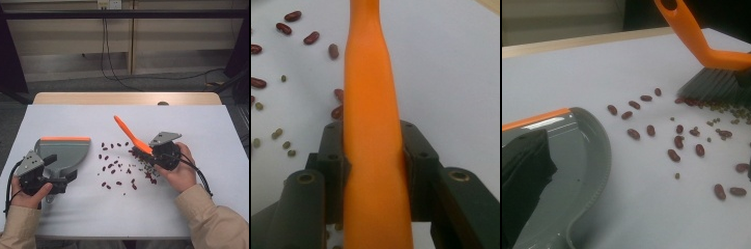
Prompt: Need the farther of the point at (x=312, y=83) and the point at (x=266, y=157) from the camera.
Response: the point at (x=312, y=83)

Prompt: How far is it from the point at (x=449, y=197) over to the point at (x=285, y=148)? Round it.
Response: 4 in

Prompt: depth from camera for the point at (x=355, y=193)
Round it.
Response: 3 in

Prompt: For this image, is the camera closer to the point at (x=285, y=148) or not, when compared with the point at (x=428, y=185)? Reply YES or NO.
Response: NO

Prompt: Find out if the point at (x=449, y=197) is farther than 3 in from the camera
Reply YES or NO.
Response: NO

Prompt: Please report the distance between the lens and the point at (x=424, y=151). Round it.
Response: 3 in

